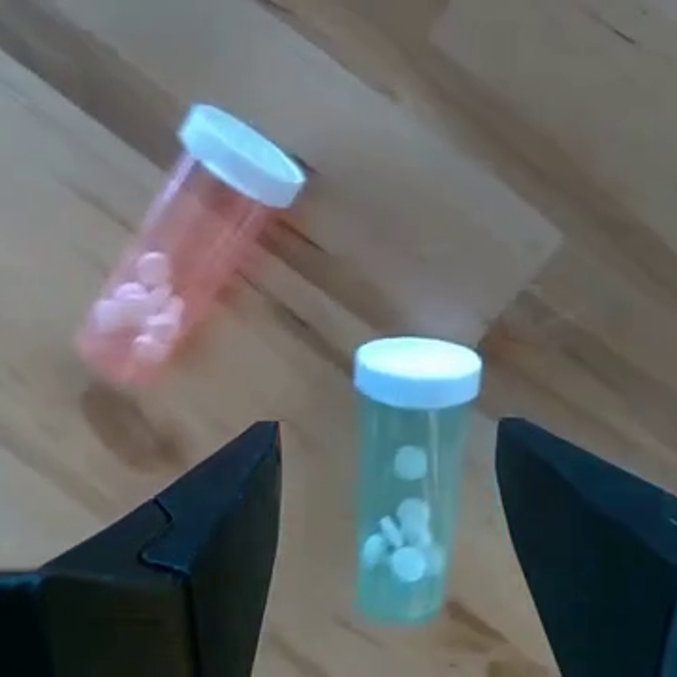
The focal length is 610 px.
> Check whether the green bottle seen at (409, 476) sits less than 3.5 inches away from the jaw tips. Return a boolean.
true
